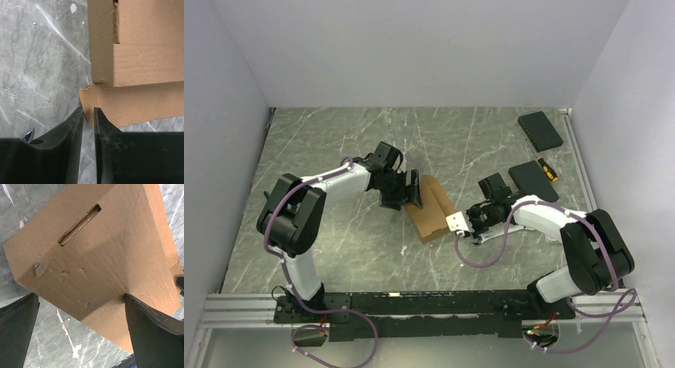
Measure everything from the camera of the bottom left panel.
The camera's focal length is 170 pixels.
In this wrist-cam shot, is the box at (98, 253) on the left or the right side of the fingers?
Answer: right
